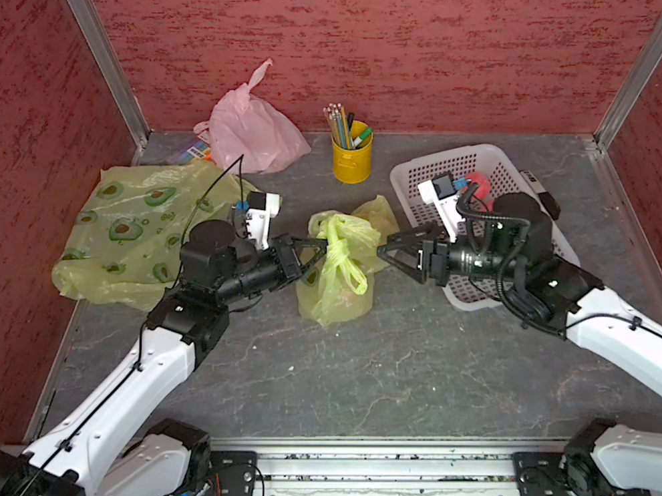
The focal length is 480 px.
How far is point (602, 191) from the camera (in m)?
1.135
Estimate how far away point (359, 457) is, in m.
0.789
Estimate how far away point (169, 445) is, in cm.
63.5
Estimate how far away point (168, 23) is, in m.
1.023
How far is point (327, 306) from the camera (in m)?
0.777
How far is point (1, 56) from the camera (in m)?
0.769
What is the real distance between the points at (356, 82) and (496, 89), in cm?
33.4
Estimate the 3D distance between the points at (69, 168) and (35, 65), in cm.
21.1
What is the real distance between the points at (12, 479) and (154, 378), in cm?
13.8
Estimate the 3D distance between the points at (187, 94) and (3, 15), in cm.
43.6
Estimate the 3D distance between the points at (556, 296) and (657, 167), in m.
0.681
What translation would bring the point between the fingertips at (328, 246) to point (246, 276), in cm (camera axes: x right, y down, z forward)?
-10.8, 2.8, -9.3
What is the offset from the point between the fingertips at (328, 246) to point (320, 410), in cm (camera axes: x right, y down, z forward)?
-1.7, 28.9, 6.8
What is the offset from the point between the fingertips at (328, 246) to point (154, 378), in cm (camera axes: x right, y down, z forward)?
-17.3, 10.8, -24.3
